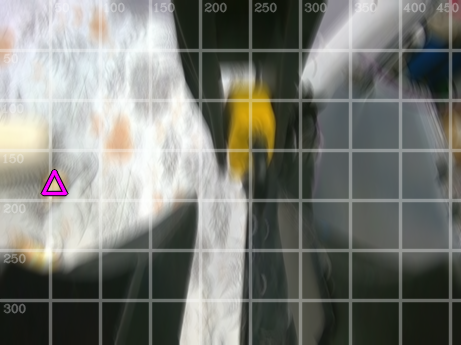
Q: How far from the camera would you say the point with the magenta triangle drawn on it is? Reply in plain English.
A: From the lens, the point with the magenta triangle drawn on it is about 0.43 meters away.
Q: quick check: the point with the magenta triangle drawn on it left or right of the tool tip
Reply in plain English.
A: Relative to the gripper, the point with the magenta triangle drawn on it is on the left.
